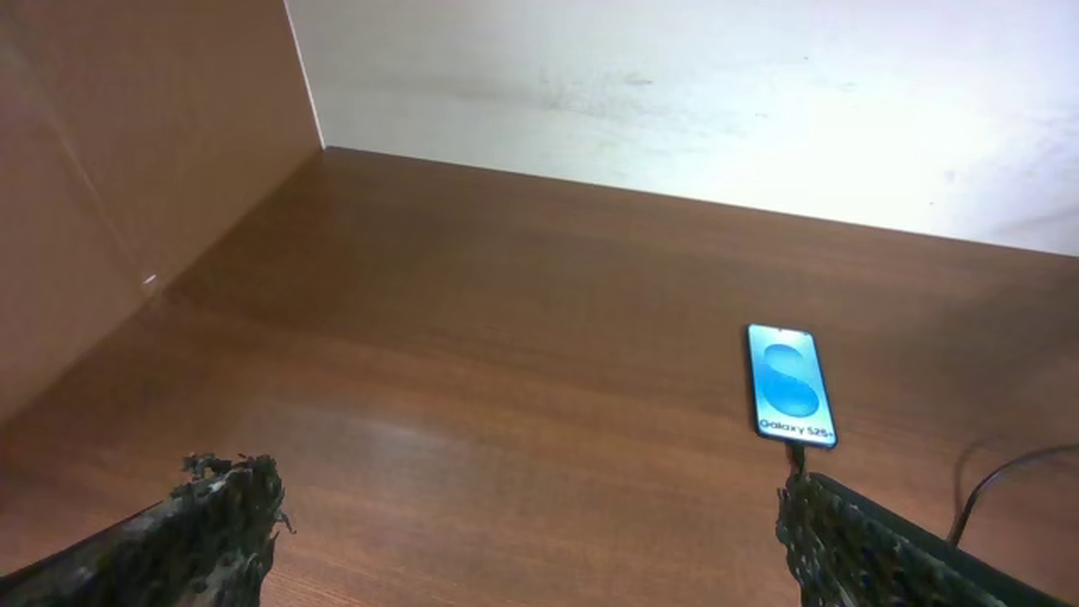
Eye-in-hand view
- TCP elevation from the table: 0.355 m
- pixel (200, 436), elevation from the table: 0.000 m
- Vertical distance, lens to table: 0.444 m
